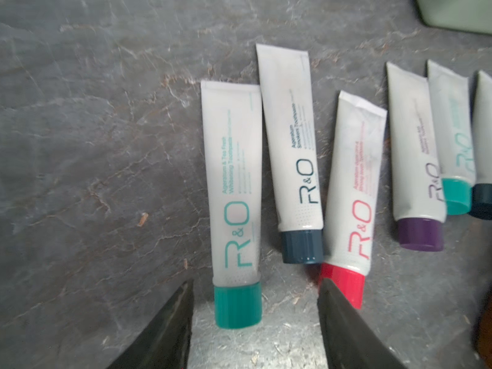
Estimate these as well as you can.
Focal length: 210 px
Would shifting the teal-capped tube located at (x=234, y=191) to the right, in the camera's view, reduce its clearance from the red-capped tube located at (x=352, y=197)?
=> Yes.
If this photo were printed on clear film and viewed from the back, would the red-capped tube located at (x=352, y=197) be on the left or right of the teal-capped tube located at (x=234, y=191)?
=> Left.
